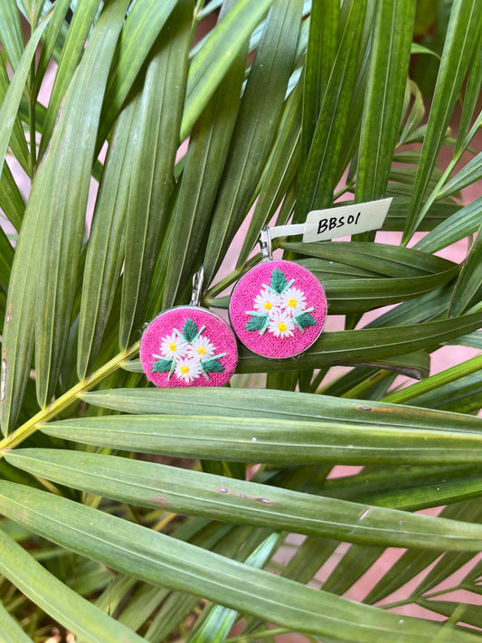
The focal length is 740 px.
Prompt: Which object lies further away from the lens, the spot at (416, 449) or the pink round earring at pixel (278, 307)? Use a full sentence.
Response: Comparing the spot at (416, 449) with the pink round earring at pixel (278, 307), the object at greater depth is the pink round earring at pixel (278, 307).

Prompt: what is distance of the curved green leaf at pixel (107, 241) to the camera
Use a full sentence.
Response: The z-distance from the camera to the curved green leaf at pixel (107, 241) is 20.8 centimeters.

Prompt: What distance separates the white paper tag from the camera? Use a full sentence.
Response: Looking through the camera, the white paper tag is about 21.9 centimeters away.

Prompt: I want to know how far the spot at (241, 397) is from the camera. Use a full sentence.
Response: In camera coordinates, the spot at (241, 397) has a depth of 19.2 centimeters.

Prompt: Camera-to-silver earring hook at pixel (197, 286) range? Use a full sentence.
Response: From the viewpoint of this photo, the silver earring hook at pixel (197, 286) is 21.7 centimeters away.

Prompt: Based on this photo, what's the distance between the silver earring hook at pixel (197, 286) and the pink round earring at pixel (278, 307)? Reply in plain English.
Response: Straight-line distance, the silver earring hook at pixel (197, 286) to the pink round earring at pixel (278, 307): 2.4 centimeters.

Prompt: How far away from the viewer does the pair of earrings sit? Use a full sentence.
Response: The pair of earrings has a depth from the camera of 21.5 centimeters.

Prompt: quick q: the spot at (155, 195) under 50 centimeters from the cam? Yes or no?
Response: yes

